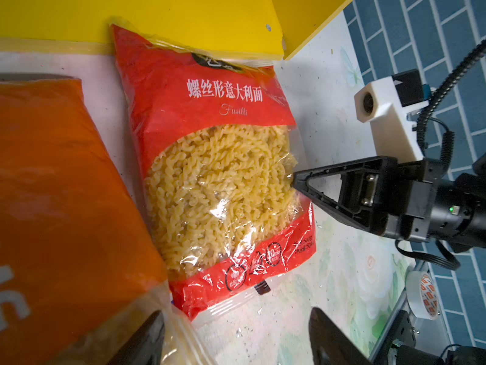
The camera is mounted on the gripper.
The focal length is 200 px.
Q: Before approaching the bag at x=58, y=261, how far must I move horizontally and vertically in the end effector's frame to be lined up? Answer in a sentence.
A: In the gripper frame, pointing the fingers straight at the bag at x=58, y=261 calls for a shift of 7.4 centimeters left and 2.7 centimeters up.
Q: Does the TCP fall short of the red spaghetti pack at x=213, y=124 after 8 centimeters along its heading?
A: Yes.
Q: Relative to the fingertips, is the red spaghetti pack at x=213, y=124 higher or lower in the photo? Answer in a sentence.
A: In the photo, the red spaghetti pack at x=213, y=124 appears higher than the fingertips.
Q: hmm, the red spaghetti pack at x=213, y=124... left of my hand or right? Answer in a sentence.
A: Horizontally, the red spaghetti pack at x=213, y=124 is offset from the gripper to the left.
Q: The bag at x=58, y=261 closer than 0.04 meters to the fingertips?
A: No.
